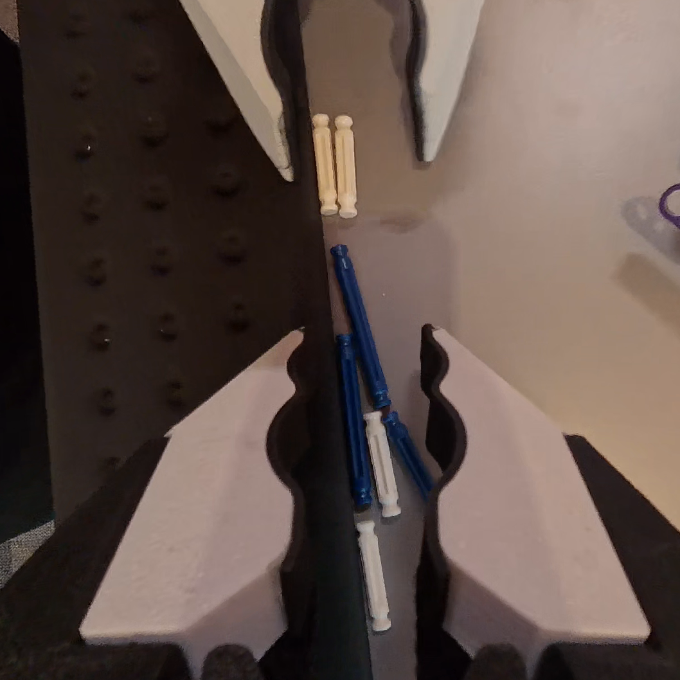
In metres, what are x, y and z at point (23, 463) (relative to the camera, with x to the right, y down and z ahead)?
(-0.164, 0.066, 0.276)

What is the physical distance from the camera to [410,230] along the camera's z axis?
0.573 ft

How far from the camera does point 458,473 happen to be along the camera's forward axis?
83mm

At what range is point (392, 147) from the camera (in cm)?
18.0

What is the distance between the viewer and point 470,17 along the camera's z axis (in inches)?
5.25

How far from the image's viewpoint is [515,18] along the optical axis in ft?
0.575

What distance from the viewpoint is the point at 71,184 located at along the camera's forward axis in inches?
7.22

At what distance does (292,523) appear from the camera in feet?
0.245

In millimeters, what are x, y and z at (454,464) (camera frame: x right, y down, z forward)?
(22, 24, 97)

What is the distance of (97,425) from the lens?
6.68 inches

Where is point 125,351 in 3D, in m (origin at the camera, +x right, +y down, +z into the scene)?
(-0.068, 0.005, 0.171)

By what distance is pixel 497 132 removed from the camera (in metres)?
0.172
